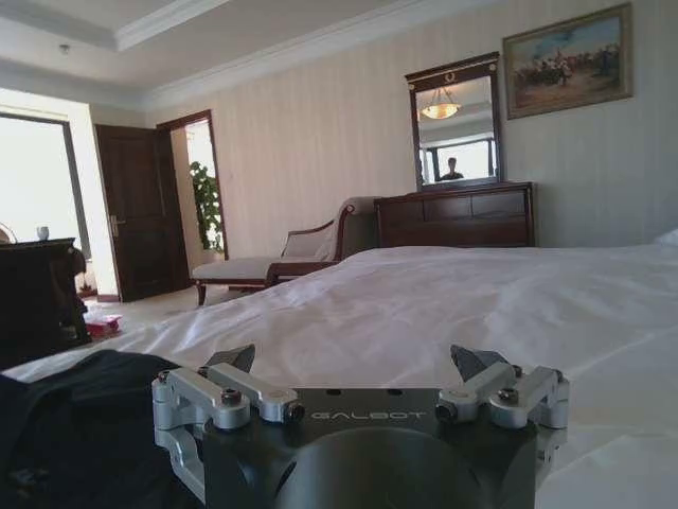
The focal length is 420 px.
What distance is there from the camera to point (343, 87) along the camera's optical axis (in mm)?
3836

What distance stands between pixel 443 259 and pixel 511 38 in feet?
8.755

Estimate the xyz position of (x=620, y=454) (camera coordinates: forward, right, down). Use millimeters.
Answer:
(291, 203, 139)

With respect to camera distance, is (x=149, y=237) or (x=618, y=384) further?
(x=149, y=237)

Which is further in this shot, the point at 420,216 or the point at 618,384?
the point at 420,216

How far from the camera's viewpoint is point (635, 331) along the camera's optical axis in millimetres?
533

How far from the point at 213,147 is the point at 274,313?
436.9 centimetres

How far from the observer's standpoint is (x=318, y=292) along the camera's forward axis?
3.143 ft

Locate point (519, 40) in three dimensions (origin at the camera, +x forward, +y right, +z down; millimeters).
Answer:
(3064, 1385, -1620)

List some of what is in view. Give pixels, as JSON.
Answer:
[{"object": "black clothes", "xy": [74, 425]}]

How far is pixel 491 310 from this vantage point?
0.685 meters

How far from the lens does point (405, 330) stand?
0.630 meters

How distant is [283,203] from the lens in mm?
4351

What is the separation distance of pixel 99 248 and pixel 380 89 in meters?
3.594

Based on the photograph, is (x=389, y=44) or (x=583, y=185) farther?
(x=389, y=44)

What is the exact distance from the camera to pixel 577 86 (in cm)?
293.3

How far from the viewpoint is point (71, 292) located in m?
3.318

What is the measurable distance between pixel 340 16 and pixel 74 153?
3400 millimetres
